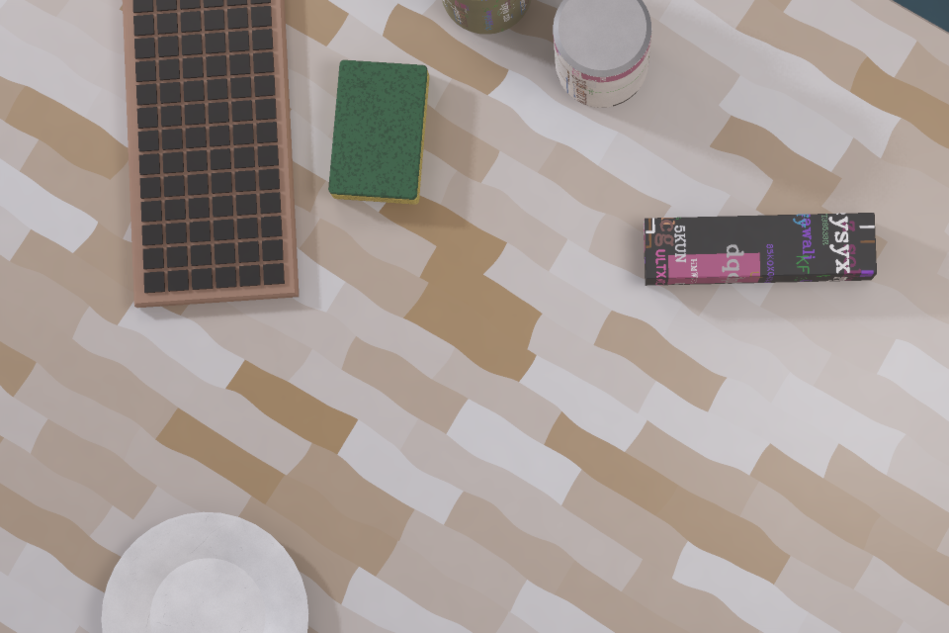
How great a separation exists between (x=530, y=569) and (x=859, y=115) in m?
0.442

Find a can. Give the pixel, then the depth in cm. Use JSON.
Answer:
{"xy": [602, 49], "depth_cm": 162.8}

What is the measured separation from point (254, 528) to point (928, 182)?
59.3cm

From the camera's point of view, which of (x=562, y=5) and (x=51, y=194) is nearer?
(x=562, y=5)

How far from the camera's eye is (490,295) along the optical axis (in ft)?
5.642

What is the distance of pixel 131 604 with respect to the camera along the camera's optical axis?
1692 mm

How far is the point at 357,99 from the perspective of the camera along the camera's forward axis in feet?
5.640

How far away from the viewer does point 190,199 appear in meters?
1.726

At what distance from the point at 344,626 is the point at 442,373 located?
0.693 ft

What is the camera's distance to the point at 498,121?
1.738 m

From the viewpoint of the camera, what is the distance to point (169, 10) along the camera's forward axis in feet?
5.741

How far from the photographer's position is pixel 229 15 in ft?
5.721

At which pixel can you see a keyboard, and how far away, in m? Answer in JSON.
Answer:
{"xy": [210, 151], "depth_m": 1.730}

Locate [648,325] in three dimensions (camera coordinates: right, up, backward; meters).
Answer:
(0.137, -0.007, -1.709)

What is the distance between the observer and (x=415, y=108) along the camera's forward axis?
1.715 metres

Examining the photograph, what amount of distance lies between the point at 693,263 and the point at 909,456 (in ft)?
0.738

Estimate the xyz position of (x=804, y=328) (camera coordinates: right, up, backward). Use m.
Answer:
(0.258, -0.010, -1.703)
